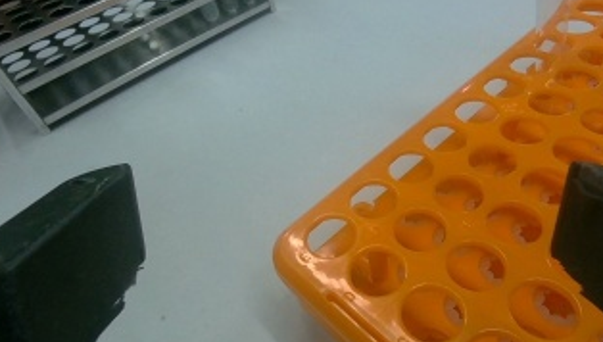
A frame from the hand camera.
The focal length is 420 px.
(1) How far into the scene is the metal rack located at (112, 27), counting from the camera?
Solution: Approx. 359 millimetres
(2) Depth of the orange rack located at (523, 239) minus depth of the point at (600, 279)?
Solution: Approx. 69 millimetres
(3) How much is the distance from the metal rack located at (112, 27) to the orange rack located at (523, 239)?
Solution: Approx. 352 millimetres
(4) How far off is the point at (202, 137) from whoever took this picture?
Solution: Approx. 298 millimetres
